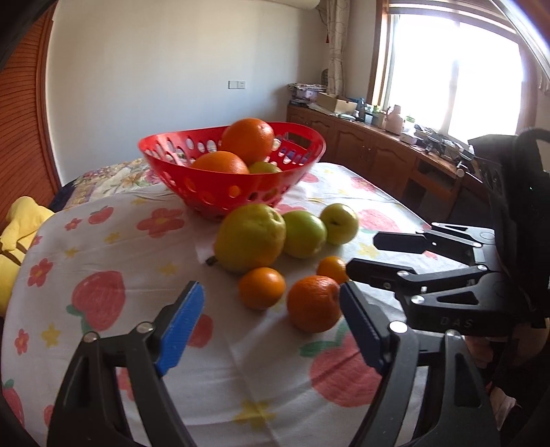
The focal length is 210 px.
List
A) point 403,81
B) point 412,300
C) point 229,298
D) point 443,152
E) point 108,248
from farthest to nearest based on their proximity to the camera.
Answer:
point 403,81, point 443,152, point 108,248, point 229,298, point 412,300

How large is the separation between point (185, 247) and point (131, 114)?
1.95 meters

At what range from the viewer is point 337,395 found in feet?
0.38

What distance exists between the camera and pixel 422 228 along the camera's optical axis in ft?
0.98

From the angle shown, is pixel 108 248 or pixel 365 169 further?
pixel 365 169

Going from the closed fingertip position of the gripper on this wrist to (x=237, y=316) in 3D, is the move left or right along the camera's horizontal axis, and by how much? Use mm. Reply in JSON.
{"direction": "left", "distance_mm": 29}

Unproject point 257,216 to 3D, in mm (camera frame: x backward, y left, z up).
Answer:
(-170, 12, 9)

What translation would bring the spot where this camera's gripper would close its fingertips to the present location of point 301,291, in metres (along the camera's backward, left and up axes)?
(-0.019, -0.021, -0.011)

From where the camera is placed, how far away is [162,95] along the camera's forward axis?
55.89 inches

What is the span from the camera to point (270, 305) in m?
0.16

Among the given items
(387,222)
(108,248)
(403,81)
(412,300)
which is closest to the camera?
(412,300)

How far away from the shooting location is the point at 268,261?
0.583ft

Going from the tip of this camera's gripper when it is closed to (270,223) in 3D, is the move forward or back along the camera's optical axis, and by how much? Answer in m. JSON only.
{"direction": "forward", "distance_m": 0.040}

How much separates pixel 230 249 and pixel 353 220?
5.40 inches

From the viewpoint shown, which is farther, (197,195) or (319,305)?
(197,195)

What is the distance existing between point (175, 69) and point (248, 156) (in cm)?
185.0

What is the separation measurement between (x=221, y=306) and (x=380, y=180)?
146.0 centimetres

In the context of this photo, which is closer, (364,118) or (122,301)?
(122,301)

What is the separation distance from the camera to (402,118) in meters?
1.21

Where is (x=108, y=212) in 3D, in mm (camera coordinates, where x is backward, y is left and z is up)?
(-259, 260, 25)

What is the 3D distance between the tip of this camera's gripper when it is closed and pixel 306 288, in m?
0.03

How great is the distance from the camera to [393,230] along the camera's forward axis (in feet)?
0.94

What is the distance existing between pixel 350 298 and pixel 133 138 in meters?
2.13

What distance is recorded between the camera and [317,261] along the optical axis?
0.742 feet

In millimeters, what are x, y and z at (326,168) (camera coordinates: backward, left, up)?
(-448, -119, 133)

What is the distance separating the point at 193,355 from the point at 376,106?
2.06m

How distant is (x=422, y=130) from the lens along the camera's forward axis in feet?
3.93
